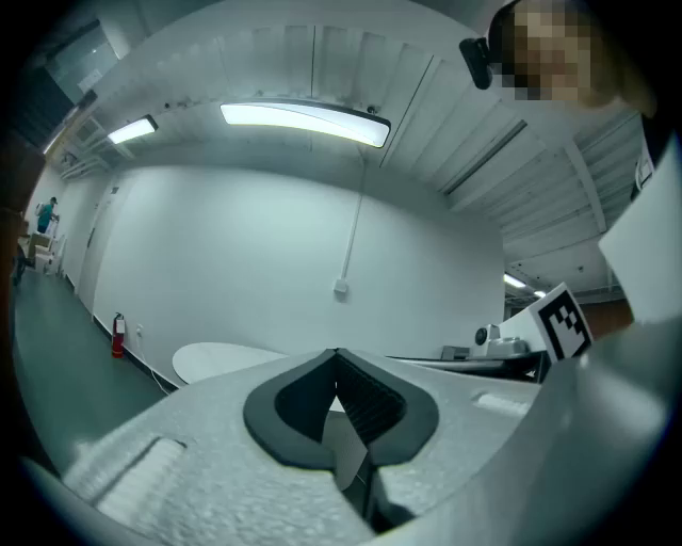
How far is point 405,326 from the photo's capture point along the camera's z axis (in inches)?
46.99

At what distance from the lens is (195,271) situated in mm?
1055

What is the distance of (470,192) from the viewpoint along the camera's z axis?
3.944 feet

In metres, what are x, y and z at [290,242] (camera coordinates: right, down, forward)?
(-0.384, -0.221, 1.198)

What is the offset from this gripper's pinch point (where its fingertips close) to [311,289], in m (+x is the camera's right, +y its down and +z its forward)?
(-0.216, 0.080, 1.045)

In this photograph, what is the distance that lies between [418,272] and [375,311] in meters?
0.51

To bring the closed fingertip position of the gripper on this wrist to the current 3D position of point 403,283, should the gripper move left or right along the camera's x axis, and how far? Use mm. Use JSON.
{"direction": "right", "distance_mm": 505}

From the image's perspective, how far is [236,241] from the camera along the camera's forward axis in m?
1.14

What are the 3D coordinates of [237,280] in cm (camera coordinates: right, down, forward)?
(-77.8, 7.4, 109.3)

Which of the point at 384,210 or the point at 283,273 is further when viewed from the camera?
the point at 384,210

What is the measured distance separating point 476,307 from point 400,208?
4.138ft

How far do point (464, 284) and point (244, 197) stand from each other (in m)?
2.19

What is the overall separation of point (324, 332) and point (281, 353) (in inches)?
13.66

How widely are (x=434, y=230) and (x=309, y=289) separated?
126.7 cm

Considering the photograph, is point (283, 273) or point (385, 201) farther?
point (385, 201)

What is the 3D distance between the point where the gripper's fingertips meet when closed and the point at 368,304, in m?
1.11

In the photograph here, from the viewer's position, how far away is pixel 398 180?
145.2 centimetres

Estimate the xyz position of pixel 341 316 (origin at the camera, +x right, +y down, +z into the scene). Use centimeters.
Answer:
(0.9, 32.9, 114.7)

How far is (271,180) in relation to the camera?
127.7 cm

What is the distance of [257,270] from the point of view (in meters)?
1.13

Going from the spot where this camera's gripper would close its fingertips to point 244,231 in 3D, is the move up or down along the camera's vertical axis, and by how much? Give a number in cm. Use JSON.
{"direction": "up", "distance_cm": 37.0}

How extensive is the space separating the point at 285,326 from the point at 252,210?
980mm

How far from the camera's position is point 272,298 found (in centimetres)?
110.7

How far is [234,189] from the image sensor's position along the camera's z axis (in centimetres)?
122.2

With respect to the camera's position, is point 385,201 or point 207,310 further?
point 385,201
